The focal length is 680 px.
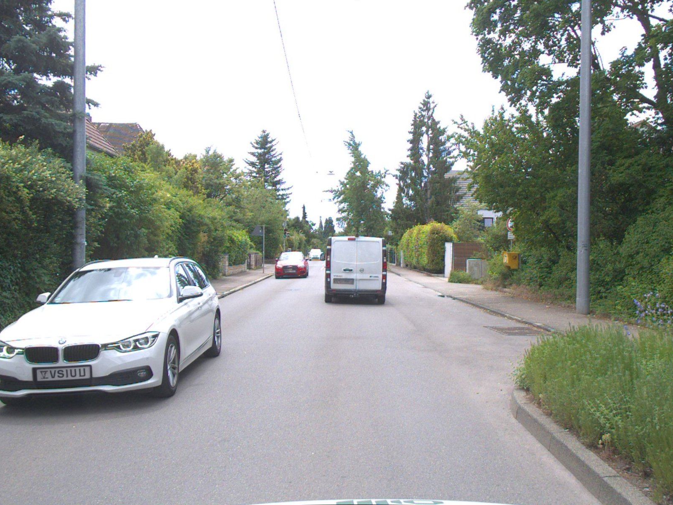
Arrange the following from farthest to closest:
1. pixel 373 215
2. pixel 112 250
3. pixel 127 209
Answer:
pixel 373 215 > pixel 112 250 > pixel 127 209

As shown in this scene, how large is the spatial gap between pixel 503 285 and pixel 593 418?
834 inches

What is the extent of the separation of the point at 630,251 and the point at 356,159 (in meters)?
43.7

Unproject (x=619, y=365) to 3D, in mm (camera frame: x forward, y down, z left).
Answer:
(5240, 836, -2206)

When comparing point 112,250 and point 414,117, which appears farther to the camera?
point 414,117

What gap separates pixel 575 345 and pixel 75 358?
5.07 meters

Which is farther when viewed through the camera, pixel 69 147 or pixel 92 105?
pixel 92 105

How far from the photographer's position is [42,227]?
45.0ft

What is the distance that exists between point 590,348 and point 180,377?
4.38 meters

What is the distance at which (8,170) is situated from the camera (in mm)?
11524

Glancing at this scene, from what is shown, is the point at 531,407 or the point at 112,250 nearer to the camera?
the point at 531,407

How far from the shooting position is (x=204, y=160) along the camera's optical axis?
2112 inches

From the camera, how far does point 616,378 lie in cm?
491

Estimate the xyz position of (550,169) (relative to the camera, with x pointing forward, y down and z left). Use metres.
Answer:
(20.83, -2.44, -6.63)

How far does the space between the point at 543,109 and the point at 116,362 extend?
16079mm

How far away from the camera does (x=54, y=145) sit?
15608mm

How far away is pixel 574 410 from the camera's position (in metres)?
5.30

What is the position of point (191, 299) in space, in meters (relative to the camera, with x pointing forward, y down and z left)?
(8.67, 0.57, 1.84)

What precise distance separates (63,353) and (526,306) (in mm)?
14421

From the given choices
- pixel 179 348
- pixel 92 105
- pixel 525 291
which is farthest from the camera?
pixel 525 291

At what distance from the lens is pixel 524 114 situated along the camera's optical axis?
2297 cm

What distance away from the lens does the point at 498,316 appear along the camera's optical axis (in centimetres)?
1733

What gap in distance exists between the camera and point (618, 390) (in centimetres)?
483
